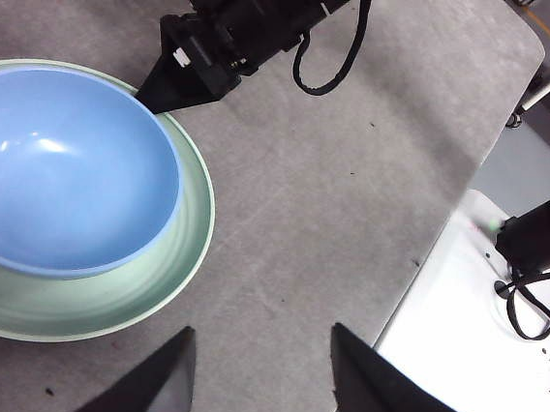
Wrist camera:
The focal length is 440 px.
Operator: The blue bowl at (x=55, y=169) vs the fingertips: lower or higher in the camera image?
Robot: higher
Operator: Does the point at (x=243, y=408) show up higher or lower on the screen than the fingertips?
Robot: lower
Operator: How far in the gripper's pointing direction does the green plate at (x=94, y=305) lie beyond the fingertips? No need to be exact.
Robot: 13 centimetres
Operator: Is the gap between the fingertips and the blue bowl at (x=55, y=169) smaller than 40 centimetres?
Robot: yes
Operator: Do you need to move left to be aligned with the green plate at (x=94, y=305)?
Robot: yes
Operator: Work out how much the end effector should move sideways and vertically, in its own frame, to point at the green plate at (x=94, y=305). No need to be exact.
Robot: left: 10 centimetres, then down: 6 centimetres
